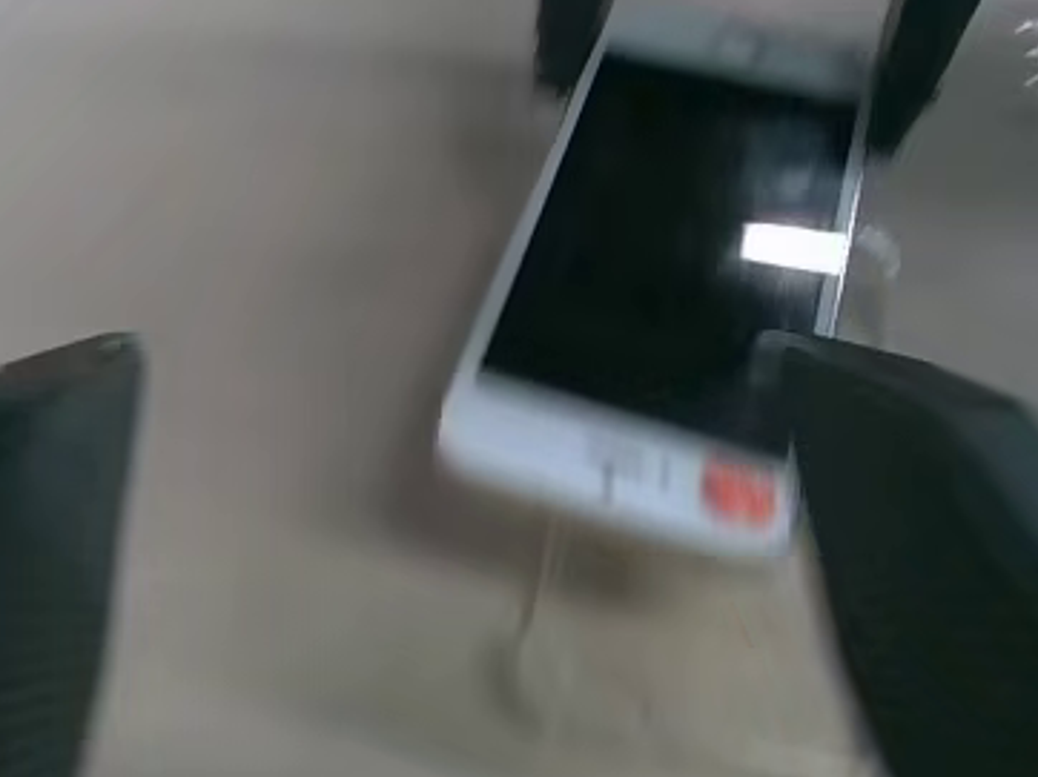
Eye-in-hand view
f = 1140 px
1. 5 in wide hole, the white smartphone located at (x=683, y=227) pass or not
yes
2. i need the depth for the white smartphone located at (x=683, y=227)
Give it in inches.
8
